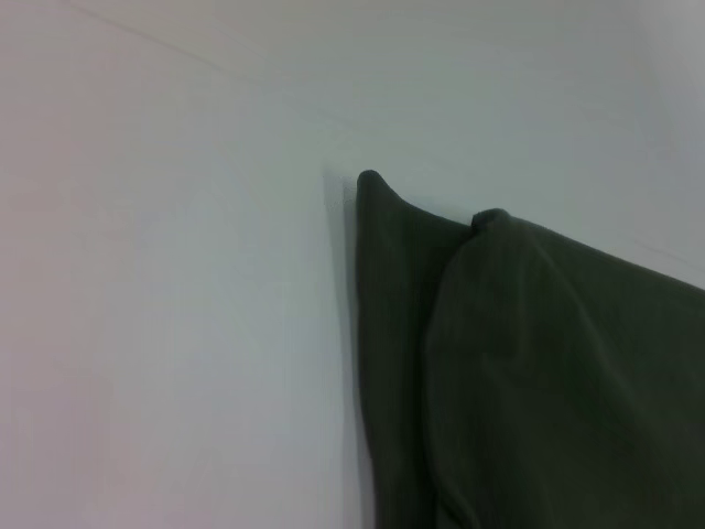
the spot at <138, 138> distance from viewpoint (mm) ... 253
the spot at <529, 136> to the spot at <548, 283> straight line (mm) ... 120
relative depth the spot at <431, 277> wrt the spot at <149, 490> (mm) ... 98
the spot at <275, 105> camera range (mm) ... 302
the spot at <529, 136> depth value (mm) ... 394
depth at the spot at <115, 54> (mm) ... 273
